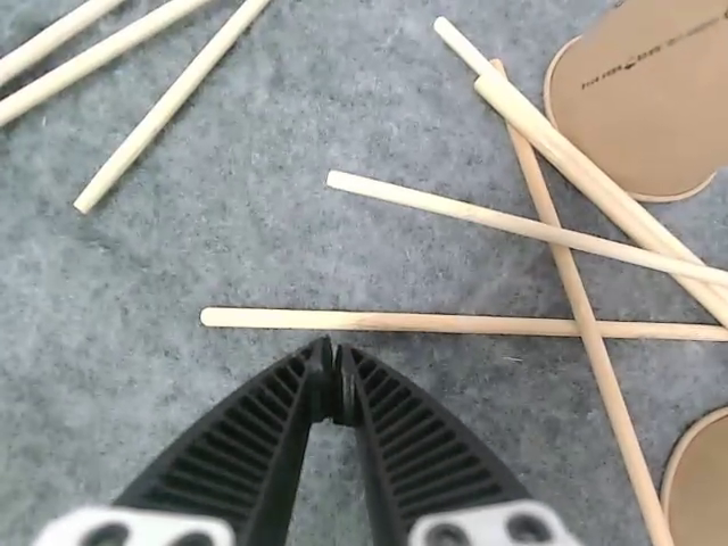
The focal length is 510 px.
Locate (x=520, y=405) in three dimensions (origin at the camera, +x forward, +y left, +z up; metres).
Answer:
(0.164, -0.046, -0.042)

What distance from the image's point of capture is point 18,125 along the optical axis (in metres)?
0.161

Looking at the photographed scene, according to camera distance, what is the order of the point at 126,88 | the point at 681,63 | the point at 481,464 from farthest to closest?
the point at 126,88, the point at 681,63, the point at 481,464

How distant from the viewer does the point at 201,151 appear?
0.169 metres

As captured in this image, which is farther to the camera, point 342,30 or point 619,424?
point 342,30

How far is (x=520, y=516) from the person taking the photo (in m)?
0.075

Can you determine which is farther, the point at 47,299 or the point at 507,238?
the point at 507,238

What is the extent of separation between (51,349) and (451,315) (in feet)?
0.389

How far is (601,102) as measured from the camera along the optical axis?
0.170 m

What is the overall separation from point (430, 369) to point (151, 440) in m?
0.084

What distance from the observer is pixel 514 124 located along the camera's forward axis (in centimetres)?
18.4

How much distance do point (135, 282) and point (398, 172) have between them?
92 millimetres

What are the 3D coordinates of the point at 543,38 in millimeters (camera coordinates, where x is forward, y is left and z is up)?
(203, -66, 93)

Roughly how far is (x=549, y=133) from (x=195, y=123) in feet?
0.399

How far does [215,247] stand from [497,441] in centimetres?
10.7

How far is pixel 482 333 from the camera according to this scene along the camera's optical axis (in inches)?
6.58

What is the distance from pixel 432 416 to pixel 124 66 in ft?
0.504

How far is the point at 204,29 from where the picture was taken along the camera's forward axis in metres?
0.180

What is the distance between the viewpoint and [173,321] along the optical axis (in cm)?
15.4

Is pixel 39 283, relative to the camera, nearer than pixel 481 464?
No

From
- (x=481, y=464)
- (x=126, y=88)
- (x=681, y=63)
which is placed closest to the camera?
(x=481, y=464)

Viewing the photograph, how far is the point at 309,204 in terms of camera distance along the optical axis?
0.561 feet

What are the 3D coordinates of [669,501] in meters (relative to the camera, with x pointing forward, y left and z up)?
(0.164, -0.094, -0.073)
